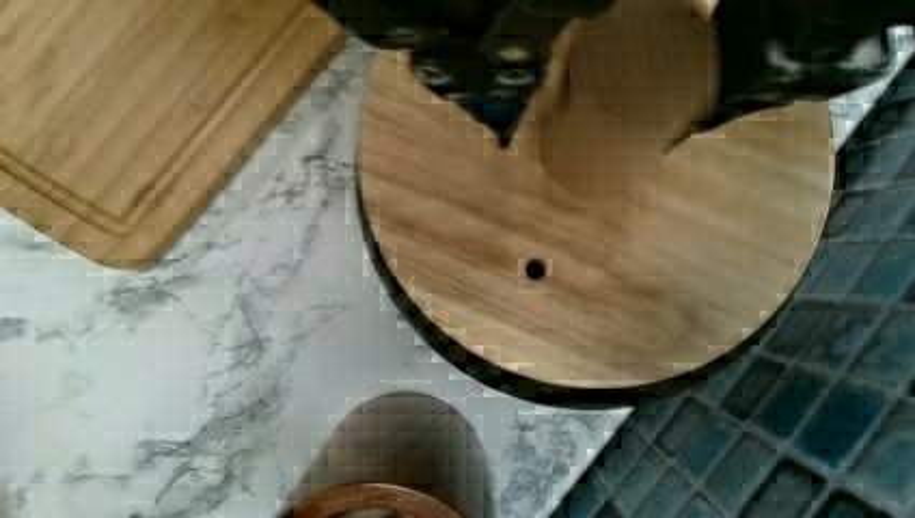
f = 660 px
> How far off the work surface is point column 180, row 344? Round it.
0.00 m
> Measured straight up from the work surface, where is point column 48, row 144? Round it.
0.02 m
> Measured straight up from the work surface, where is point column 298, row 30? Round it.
0.02 m
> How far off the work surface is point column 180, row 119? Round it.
0.02 m
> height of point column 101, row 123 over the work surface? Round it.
0.02 m
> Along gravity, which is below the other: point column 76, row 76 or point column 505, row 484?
point column 505, row 484
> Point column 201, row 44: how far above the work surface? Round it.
0.02 m
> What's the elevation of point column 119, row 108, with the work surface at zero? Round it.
0.02 m
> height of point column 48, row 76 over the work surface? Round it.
0.02 m
